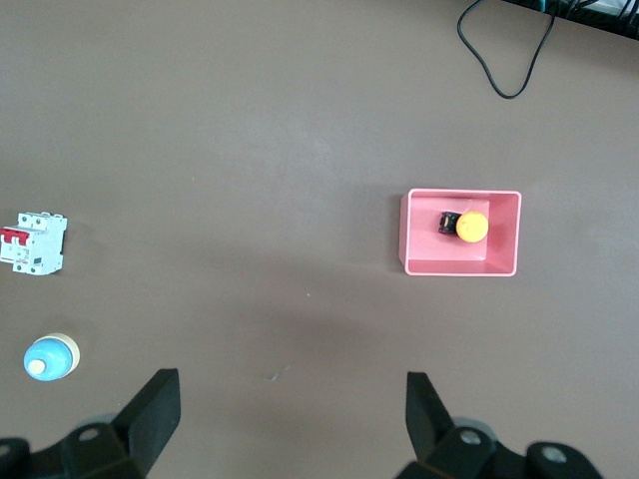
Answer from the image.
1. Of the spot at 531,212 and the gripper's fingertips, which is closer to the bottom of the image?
the gripper's fingertips
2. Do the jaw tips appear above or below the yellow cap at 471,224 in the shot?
below
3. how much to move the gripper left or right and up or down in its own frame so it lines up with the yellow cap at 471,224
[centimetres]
19.6 centimetres to the right / 4.5 centimetres up
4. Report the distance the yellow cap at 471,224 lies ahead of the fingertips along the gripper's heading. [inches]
12.2 inches
